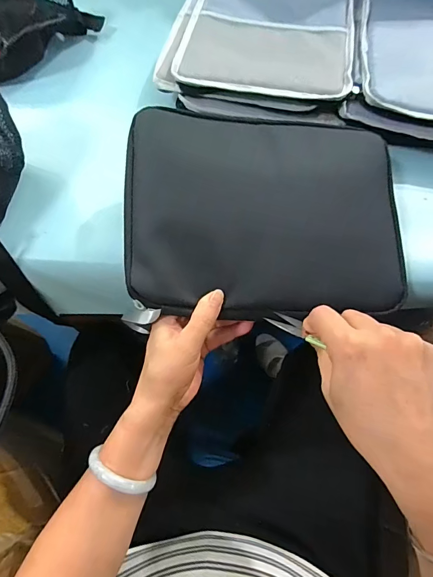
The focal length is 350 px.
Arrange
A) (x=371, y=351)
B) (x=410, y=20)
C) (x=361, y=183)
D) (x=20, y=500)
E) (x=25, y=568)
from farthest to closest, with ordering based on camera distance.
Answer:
(x=410, y=20), (x=20, y=500), (x=361, y=183), (x=25, y=568), (x=371, y=351)

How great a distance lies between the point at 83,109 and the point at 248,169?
272 millimetres

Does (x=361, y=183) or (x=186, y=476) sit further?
(x=186, y=476)

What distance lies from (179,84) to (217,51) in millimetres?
71

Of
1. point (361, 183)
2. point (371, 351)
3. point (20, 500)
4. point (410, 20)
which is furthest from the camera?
point (410, 20)

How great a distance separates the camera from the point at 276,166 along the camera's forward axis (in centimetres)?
36.1

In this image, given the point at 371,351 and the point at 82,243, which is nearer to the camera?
the point at 371,351

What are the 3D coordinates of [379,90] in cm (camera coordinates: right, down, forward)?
(19.3, -23.4, 41.6)

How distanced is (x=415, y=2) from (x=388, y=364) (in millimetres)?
533

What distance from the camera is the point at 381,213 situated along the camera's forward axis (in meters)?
0.380

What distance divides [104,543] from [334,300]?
0.306 m

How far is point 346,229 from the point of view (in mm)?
373

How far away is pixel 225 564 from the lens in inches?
13.61

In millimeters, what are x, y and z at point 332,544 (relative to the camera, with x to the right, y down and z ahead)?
(137, 302, 415)

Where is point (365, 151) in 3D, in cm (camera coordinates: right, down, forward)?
(16.4, -15.0, 38.6)

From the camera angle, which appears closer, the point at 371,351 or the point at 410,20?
the point at 371,351

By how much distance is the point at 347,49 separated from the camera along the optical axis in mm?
449

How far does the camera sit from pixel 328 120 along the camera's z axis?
43.5 cm

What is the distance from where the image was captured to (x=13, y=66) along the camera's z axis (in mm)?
491

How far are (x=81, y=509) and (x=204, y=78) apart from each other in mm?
482

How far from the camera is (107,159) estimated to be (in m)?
0.446

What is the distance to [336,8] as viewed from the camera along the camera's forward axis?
483 mm

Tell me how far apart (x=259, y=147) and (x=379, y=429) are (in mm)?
273
